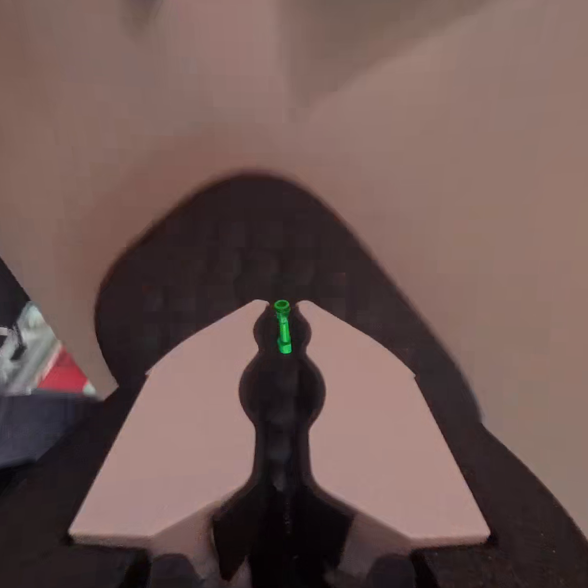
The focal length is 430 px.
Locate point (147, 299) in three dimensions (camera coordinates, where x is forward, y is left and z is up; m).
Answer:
(0.186, 0.064, -0.003)

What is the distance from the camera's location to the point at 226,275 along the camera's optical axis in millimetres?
185

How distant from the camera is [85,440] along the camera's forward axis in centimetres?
7.6

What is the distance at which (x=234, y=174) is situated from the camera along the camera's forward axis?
0.205 m

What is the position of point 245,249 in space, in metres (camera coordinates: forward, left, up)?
(0.186, 0.021, 0.018)

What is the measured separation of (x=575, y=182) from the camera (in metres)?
0.207

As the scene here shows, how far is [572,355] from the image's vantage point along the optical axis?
0.205m

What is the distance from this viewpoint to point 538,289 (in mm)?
206

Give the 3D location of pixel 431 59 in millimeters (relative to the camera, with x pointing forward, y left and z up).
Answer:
(208, -62, 105)

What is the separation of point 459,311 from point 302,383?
5.08 inches

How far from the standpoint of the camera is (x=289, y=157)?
20.8cm

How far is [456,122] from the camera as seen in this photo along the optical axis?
20.8cm

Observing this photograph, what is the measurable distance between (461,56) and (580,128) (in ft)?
0.209

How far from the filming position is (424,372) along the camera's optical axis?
0.604 feet
